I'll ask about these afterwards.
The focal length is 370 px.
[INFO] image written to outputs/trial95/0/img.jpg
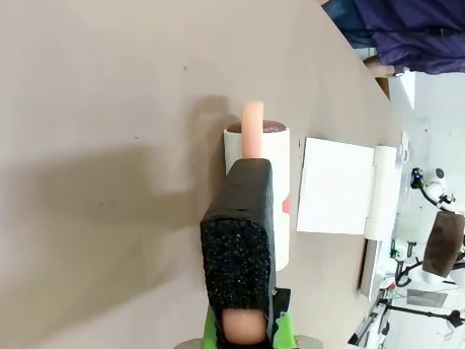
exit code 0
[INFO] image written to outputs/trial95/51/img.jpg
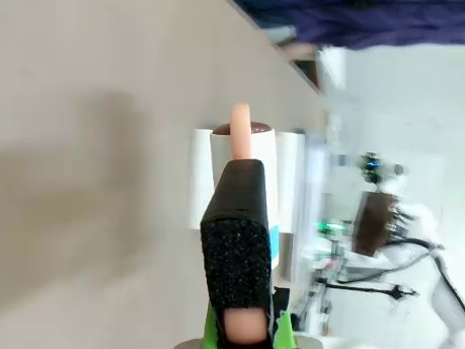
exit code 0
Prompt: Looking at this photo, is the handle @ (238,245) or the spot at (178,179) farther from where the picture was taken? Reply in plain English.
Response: Ranking the handle @ (238,245) and the spot at (178,179) by depth, the farther comes out as the spot at (178,179).

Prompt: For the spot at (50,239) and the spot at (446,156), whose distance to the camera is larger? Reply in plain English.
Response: From the camera's viewpoint, the farther of the spot at (50,239) and the spot at (446,156) is the spot at (446,156).

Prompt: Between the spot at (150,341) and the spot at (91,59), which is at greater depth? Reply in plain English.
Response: Checking the spot at (150,341) against the spot at (91,59), the farther from the camera turns out to be the spot at (150,341).

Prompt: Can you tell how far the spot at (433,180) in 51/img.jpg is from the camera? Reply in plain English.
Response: The camera is separated from the spot at (433,180) in 51/img.jpg by 356 centimetres.

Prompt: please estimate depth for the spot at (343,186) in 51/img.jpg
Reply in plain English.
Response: The distance between the lens and the spot at (343,186) in 51/img.jpg is 354 centimetres.

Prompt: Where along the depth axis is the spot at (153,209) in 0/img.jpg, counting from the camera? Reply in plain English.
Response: The distance between the lens and the spot at (153,209) in 0/img.jpg is 21 centimetres.

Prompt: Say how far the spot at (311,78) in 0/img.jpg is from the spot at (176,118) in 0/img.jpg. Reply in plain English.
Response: The distance from the spot at (311,78) in 0/img.jpg to the spot at (176,118) in 0/img.jpg is 23 centimetres.

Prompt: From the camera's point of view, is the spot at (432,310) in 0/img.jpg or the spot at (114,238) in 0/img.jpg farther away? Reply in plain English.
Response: In terms of distance to the camera, between the spot at (114,238) in 0/img.jpg and the spot at (432,310) in 0/img.jpg the larger belongs to the spot at (432,310) in 0/img.jpg.

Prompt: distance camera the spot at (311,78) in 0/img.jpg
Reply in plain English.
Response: The estimated depth of the spot at (311,78) in 0/img.jpg from the camera is 40 centimetres.

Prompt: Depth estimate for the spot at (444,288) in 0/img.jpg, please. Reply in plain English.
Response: The distance from the camera to the spot at (444,288) in 0/img.jpg comes out to 271 centimetres.

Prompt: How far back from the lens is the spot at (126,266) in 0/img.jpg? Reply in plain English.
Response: The spot at (126,266) in 0/img.jpg has a depth from the camera of 19 centimetres.

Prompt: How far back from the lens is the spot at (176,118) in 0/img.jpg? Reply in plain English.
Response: The z-distance from the camera to the spot at (176,118) in 0/img.jpg is 22 centimetres.

